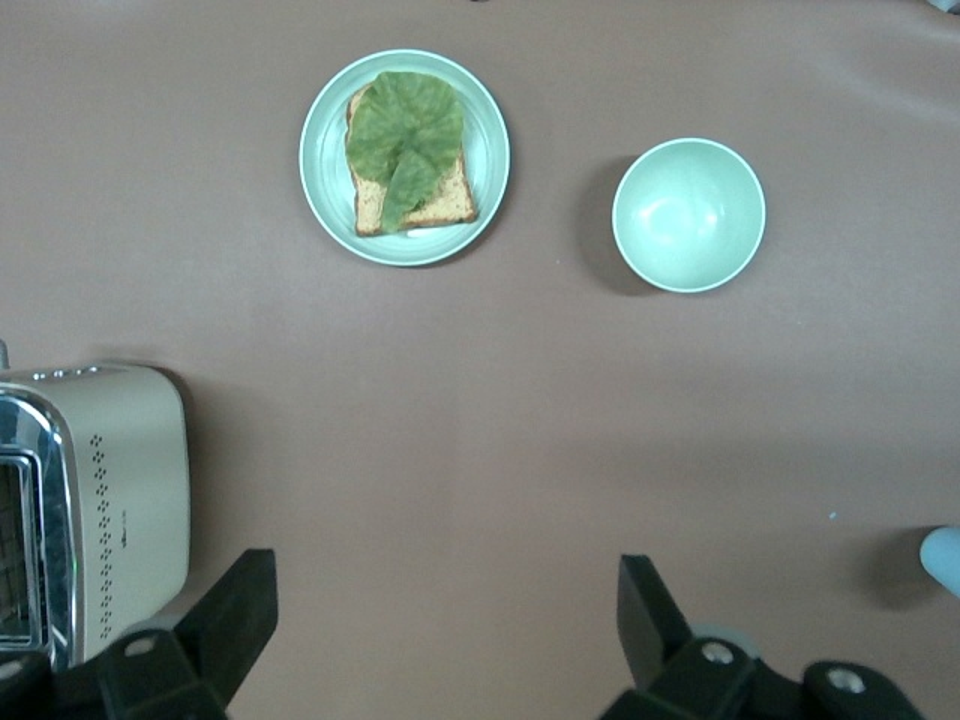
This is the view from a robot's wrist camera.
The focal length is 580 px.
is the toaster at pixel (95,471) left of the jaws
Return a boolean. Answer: true
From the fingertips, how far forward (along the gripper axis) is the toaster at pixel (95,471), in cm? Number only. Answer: 28.0
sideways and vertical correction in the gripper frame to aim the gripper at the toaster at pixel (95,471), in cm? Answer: left 29.3, then down 4.4
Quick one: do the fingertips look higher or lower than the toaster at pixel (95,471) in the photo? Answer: lower
